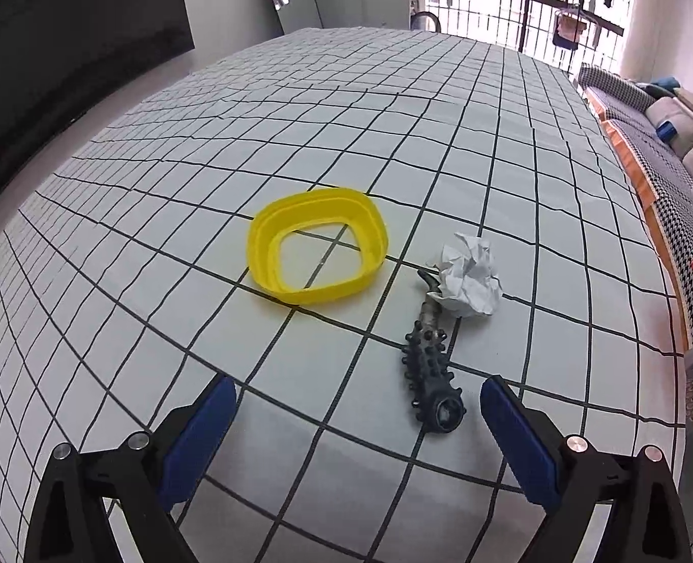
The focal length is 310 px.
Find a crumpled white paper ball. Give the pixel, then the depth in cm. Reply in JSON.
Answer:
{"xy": [471, 275], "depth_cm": 13.0}

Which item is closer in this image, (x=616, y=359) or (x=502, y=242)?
(x=616, y=359)

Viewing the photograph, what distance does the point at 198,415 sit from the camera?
83 mm

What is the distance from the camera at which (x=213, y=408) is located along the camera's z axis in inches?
3.72

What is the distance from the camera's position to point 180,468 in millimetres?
65

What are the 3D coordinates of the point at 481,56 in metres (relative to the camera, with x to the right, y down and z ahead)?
(0.276, -0.476, 0.481)

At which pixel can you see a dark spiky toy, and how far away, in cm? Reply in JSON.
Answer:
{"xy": [430, 362], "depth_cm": 11.9}

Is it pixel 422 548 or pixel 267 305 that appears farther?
pixel 267 305

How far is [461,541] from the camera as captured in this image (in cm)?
8.3

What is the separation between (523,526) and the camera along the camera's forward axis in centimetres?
8.2

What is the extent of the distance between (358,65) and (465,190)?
348mm

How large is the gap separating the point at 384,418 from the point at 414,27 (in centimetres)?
336.7

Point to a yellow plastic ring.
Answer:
(318, 255)

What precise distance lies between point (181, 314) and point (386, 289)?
112mm

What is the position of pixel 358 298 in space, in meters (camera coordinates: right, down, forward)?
(0.006, 0.008, 0.154)

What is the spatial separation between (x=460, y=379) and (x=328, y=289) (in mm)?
73

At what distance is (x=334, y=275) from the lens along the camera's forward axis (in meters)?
0.163

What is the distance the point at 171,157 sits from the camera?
0.269 metres

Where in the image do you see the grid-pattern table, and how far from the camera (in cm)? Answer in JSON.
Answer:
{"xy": [308, 153], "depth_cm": 23.8}

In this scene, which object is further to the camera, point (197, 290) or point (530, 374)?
point (197, 290)

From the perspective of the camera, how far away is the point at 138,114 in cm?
41.3
